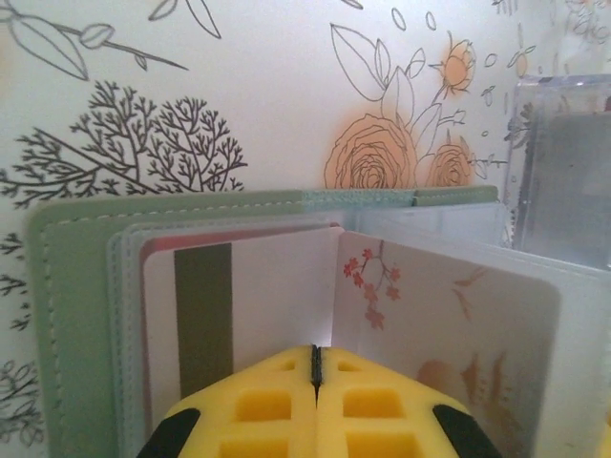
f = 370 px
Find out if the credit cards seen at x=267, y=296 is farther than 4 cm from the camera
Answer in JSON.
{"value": true}

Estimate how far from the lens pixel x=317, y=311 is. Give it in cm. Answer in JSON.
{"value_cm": 10.0}

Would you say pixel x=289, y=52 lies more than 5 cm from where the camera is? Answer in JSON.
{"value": true}

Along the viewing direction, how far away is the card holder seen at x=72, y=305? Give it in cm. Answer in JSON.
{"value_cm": 6.9}

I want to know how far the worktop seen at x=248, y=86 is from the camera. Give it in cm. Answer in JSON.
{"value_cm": 8.5}

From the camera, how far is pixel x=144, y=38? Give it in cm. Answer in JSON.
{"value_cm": 7.0}

